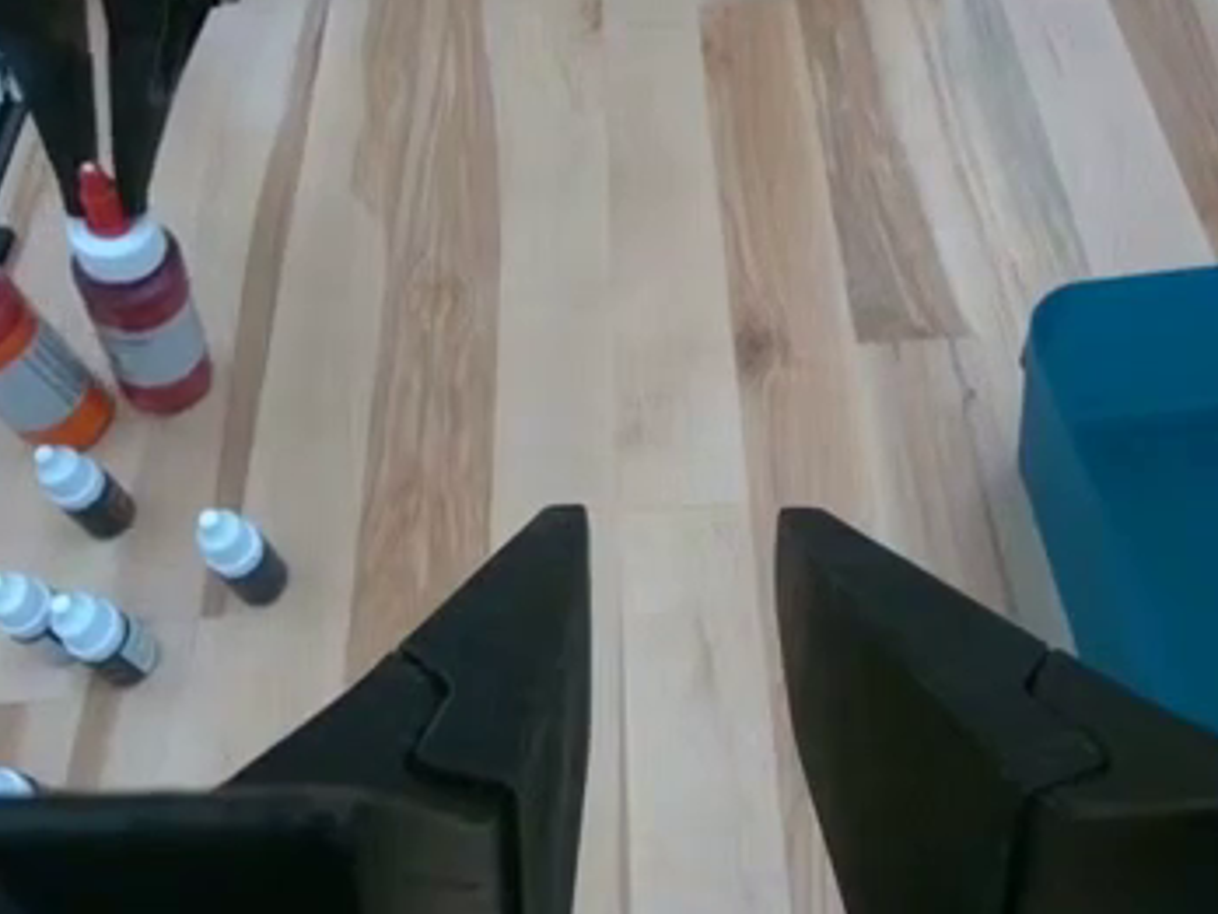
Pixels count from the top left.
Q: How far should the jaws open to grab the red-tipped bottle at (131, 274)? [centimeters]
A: I'd put it at 3.4 centimeters.
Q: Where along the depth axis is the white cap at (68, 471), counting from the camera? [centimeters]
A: About 37.4 centimeters from the camera.
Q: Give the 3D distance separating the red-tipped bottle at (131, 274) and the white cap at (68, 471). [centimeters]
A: Roughly 7.1 centimeters.
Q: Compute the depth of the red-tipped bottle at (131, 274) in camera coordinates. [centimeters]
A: It's roughly 35.6 centimeters from the lens.
